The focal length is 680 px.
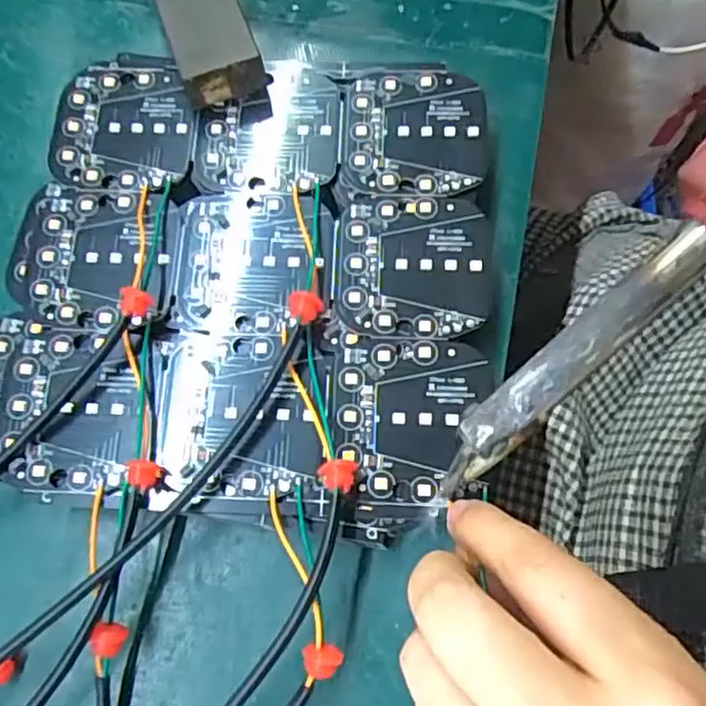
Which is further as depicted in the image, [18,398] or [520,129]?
[520,129]

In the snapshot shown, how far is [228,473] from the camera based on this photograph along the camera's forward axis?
215 mm

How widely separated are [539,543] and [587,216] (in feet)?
0.880

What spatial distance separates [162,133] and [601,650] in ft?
0.722

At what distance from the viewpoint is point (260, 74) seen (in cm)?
24.7

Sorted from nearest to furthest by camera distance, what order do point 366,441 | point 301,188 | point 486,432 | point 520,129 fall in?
point 486,432 < point 366,441 < point 301,188 < point 520,129

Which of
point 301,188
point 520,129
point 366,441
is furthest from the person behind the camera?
point 520,129

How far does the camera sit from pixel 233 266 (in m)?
0.235

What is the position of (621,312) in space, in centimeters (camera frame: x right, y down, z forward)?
(6.9, -1.0, 17.4)

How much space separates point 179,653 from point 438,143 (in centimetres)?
19.6

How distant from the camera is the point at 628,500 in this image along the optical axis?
0.293 metres

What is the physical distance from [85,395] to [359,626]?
4.59 inches

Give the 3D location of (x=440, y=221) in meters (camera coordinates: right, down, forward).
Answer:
(0.031, -0.046, 0.238)

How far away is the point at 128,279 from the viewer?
23.6 cm

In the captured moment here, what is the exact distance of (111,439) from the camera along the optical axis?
218 millimetres

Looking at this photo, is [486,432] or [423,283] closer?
[486,432]

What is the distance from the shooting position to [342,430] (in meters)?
0.217

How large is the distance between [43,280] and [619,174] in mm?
634

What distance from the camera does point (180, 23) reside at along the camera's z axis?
24.6 cm

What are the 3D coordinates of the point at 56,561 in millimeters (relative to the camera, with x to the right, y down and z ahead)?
(-100, 70, 229)

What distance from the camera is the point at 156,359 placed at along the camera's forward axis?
0.227m

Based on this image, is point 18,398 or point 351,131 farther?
point 351,131

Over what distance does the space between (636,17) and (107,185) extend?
46.9cm
